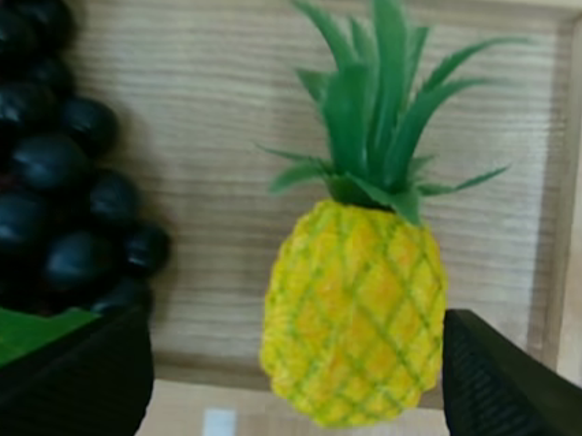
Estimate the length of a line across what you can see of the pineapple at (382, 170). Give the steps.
Actual size ≈ 11.2 cm
Endpoints: (333, 427), (411, 26)
Size in pixels = sqrt((411 - 333)^2 + (427 - 26)^2) = 409 px
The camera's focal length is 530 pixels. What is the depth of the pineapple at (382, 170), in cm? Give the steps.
Distance from the camera = focal length * actual size / size in pixels = 530 * 11.2 / 409 = 14.5 cm
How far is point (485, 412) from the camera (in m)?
0.088
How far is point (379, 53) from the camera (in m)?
0.145
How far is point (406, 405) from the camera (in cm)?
15.2
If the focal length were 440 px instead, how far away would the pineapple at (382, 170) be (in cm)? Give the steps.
Distance from the camera = focal length * actual size / size in pixels = 440 * 11.2 / 409 = 12.0 cm
